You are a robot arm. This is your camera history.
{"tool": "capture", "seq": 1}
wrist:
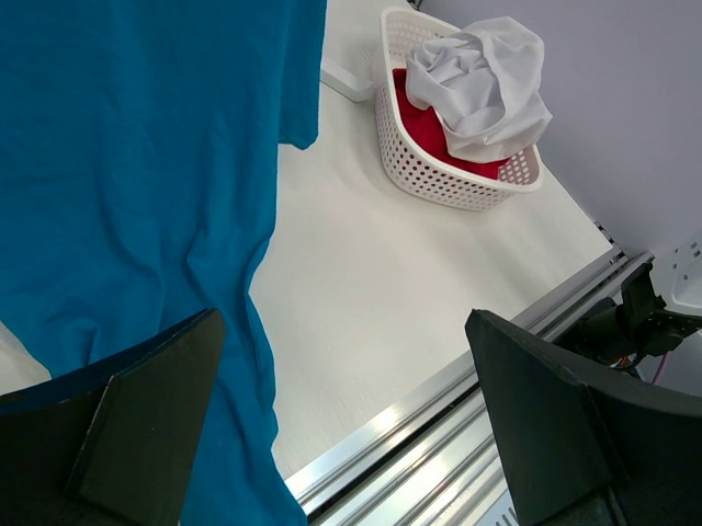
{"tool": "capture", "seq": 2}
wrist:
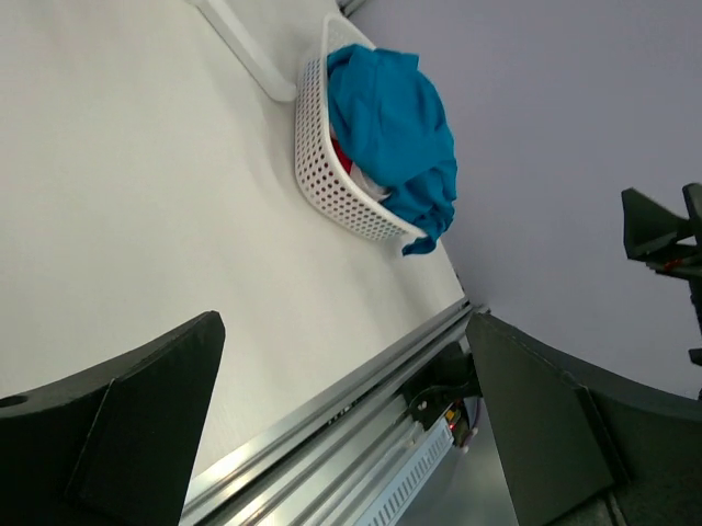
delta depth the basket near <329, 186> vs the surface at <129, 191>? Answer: 14.6 cm.
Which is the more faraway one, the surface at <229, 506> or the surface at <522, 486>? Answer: The surface at <229, 506>.
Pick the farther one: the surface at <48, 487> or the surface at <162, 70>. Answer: The surface at <162, 70>.
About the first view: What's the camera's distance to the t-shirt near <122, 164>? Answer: 31.1 cm.
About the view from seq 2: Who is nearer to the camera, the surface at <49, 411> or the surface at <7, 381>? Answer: The surface at <49, 411>.
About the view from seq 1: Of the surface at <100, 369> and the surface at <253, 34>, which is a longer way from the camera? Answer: The surface at <253, 34>.
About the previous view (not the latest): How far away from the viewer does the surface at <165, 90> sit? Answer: 29.0 cm.
